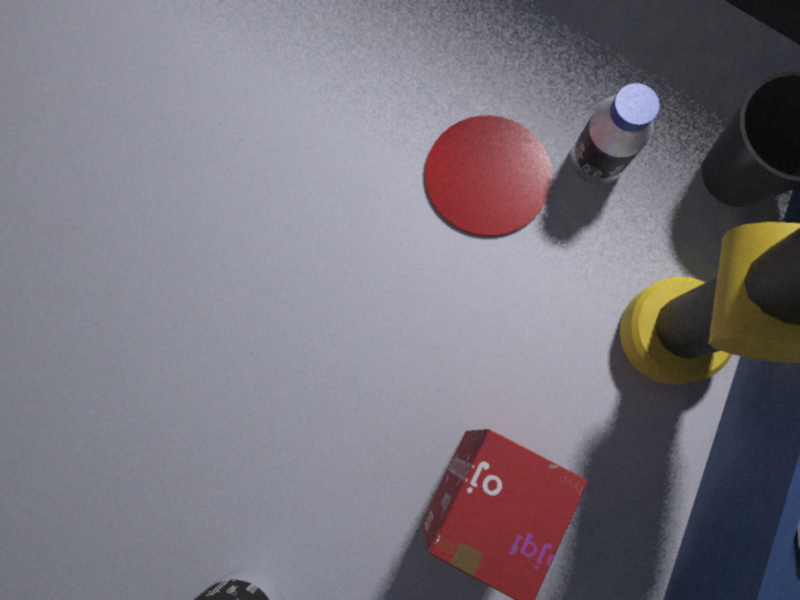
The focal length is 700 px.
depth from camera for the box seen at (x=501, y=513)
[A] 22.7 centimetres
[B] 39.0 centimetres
[B] 39.0 centimetres
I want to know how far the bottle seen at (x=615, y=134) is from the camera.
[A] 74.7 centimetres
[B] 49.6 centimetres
[B] 49.6 centimetres
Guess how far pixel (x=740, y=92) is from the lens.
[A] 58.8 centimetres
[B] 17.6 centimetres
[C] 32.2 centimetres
[A] 58.8 centimetres
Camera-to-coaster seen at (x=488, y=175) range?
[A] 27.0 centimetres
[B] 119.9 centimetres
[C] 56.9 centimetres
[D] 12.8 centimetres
[C] 56.9 centimetres
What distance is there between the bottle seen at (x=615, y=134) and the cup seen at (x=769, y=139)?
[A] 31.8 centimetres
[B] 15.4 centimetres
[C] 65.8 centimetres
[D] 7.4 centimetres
[B] 15.4 centimetres
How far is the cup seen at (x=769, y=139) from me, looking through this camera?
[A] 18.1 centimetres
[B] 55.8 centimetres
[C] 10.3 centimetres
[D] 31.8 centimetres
[B] 55.8 centimetres
